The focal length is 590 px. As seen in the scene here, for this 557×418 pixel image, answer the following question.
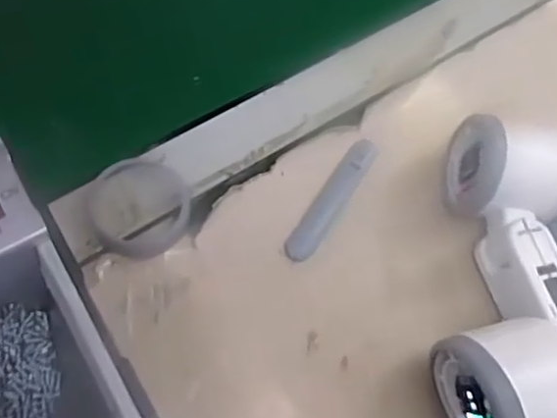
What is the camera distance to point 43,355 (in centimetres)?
23.0

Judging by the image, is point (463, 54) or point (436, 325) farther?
point (463, 54)

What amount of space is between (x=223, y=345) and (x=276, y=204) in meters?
0.09

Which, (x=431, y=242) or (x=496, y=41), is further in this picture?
(x=496, y=41)

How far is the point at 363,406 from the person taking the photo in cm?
32.7

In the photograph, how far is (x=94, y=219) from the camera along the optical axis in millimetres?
317

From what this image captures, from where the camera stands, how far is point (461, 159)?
1.243 feet

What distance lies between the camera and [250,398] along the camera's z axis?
1.031 ft

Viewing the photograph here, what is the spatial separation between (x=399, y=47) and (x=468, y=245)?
0.14 meters

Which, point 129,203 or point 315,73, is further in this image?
point 315,73

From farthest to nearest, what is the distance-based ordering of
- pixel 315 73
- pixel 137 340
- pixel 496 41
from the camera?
pixel 496 41 > pixel 315 73 > pixel 137 340

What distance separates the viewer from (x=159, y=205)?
34.0 centimetres

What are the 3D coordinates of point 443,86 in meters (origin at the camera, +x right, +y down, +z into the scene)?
(0.110, -0.084, 0.421)

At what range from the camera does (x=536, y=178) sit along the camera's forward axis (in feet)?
1.17

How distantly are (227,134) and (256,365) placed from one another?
0.14 metres

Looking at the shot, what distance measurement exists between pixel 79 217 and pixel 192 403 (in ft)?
0.36

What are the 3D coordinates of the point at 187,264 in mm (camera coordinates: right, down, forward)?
(-51, 30, 331)

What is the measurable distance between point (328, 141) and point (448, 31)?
13.9cm

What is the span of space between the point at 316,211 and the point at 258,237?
0.04 meters

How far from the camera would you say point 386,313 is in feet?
1.15

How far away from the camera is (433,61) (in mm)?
428

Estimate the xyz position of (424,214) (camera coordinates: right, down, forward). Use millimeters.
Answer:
(85, 2, 379)

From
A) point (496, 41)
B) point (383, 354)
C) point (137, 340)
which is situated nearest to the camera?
point (137, 340)
